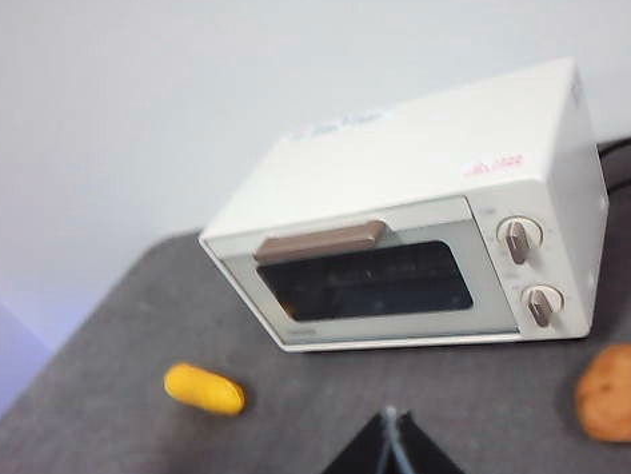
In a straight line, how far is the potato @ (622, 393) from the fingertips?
The potato @ (622, 393) sits 14.8 inches from the gripper's fingertips.
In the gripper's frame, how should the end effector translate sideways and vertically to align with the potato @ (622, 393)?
To line the gripper up with the potato @ (622, 393) in its own frame, it should move 6.9 inches right and 6.1 inches down.
